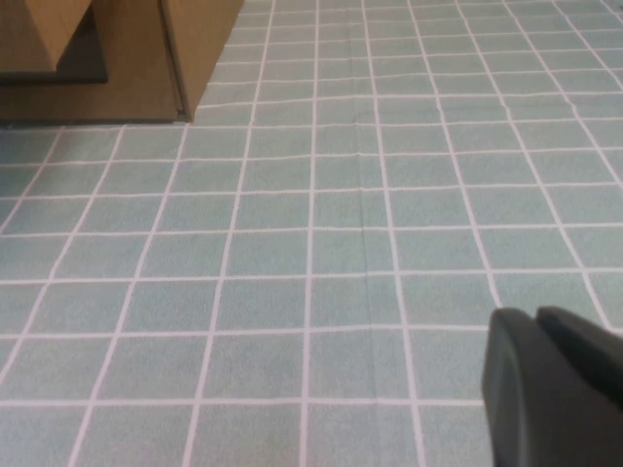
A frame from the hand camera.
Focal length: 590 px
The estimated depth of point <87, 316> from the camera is 30 centimetres.
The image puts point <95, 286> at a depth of 32 centimetres.
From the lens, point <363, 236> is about 34 centimetres away.
